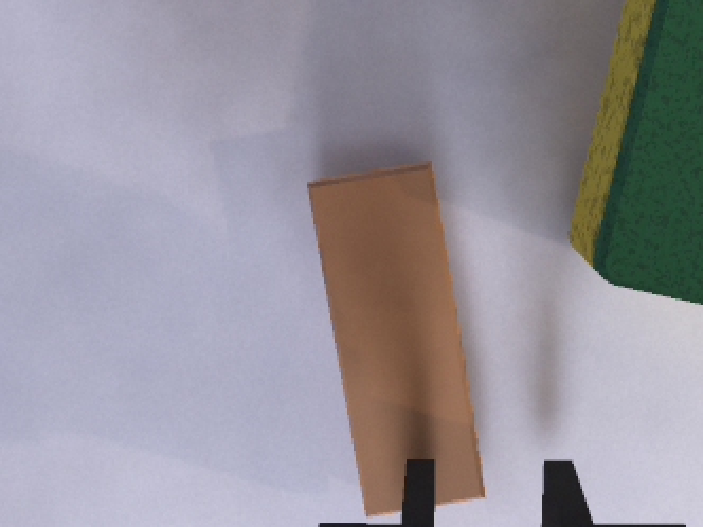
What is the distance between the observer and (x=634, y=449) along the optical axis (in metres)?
0.175

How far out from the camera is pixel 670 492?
0.175m

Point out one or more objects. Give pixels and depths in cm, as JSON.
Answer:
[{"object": "block", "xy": [397, 333], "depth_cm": 16.2}]

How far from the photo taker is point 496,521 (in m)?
0.179

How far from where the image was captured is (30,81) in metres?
0.174

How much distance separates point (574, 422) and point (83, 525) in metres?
0.096

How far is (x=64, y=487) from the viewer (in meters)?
0.186

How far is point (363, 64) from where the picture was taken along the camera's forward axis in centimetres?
16.7

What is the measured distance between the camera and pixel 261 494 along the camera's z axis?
183 millimetres

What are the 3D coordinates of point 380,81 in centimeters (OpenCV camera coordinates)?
(0.5, -3.4, 16.8)

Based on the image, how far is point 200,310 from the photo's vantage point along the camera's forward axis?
178 mm

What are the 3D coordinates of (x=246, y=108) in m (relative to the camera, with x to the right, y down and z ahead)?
(-0.019, -0.029, 0.171)
